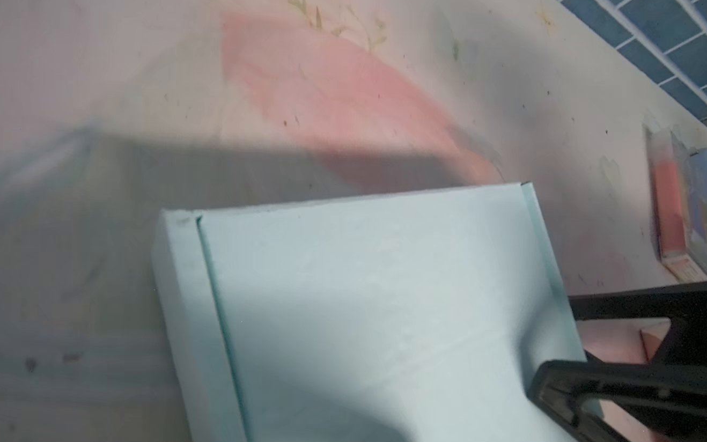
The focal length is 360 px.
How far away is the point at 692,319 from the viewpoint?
0.524 feet

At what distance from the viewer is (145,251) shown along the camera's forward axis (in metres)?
0.11

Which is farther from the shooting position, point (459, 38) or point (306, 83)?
point (459, 38)

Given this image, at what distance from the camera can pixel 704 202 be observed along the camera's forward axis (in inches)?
16.77

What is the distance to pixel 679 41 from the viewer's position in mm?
507

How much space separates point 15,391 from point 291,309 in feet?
0.25

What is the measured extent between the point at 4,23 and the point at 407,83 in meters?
0.17

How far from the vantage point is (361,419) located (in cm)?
8.7

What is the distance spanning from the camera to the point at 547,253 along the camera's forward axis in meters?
0.17

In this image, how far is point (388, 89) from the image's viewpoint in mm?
203

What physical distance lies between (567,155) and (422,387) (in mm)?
268

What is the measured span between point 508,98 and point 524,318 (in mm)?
180

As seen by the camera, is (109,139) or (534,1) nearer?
(109,139)

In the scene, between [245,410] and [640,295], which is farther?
[640,295]

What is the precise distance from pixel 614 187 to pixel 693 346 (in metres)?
0.22

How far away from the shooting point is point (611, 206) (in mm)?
332

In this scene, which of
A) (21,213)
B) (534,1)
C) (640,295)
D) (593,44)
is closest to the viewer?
(21,213)

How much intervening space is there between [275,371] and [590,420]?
10.9cm

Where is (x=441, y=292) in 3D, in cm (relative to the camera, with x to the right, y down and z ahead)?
(2.8, 2.3, 12.0)

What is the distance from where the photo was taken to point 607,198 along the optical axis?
331 mm

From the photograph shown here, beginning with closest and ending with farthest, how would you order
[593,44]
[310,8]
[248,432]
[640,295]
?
[248,432] < [640,295] < [310,8] < [593,44]

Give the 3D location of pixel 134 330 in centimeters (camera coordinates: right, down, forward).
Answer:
(-6.7, 3.1, 10.1)

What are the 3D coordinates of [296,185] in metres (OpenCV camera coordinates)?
(-0.024, -0.012, 0.149)
